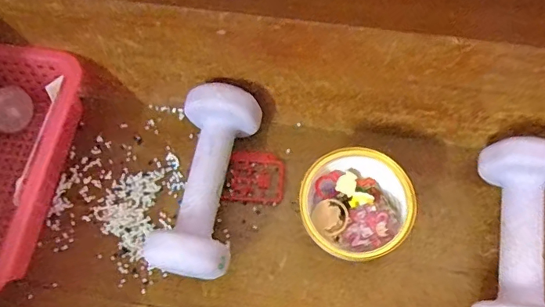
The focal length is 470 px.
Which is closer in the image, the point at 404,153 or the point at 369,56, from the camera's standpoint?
the point at 369,56

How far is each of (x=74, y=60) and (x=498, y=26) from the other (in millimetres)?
381

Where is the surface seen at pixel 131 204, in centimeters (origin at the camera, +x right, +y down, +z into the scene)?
(-14.4, 5.2, 47.6)

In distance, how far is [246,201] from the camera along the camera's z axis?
0.470 metres

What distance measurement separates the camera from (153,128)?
1.669 ft

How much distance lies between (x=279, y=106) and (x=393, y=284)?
0.206m

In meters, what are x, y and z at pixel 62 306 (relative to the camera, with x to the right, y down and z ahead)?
(-0.201, 0.146, 0.447)

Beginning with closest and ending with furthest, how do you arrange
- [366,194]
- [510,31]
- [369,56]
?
[510,31]
[369,56]
[366,194]

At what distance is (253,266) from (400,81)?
0.222 metres

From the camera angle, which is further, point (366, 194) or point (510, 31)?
point (366, 194)

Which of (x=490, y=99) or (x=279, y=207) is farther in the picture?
(x=279, y=207)

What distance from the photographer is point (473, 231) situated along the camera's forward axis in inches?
17.73

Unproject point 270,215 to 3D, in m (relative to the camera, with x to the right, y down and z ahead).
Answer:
(-0.002, 0.062, 0.466)

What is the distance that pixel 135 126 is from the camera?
0.512m

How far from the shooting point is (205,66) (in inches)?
17.90

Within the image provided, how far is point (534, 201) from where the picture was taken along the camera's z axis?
0.400 meters

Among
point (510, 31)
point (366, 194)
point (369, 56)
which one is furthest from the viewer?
point (366, 194)

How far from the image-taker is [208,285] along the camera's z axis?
44.6cm

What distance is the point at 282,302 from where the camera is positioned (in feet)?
1.437

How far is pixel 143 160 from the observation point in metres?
0.493

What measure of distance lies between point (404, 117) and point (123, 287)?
31.8cm

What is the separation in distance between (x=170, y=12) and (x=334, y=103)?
17.7cm

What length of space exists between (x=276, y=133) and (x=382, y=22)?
0.561ft
